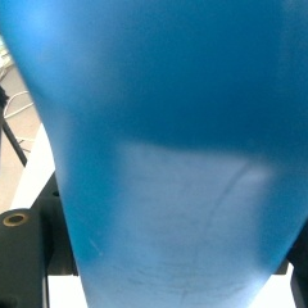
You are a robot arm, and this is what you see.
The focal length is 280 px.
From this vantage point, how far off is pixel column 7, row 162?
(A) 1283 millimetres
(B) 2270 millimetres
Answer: A
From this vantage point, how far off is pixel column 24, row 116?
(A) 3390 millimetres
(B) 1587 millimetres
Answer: B
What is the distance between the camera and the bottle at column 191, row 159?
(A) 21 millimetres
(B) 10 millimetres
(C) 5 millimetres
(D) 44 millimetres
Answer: D
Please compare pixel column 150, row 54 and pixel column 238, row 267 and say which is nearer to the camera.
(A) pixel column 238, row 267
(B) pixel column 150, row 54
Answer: B
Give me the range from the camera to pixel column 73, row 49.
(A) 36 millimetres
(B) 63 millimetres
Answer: A
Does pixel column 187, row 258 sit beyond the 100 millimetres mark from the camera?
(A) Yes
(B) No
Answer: B
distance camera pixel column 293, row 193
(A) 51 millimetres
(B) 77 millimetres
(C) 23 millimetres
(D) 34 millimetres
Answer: A
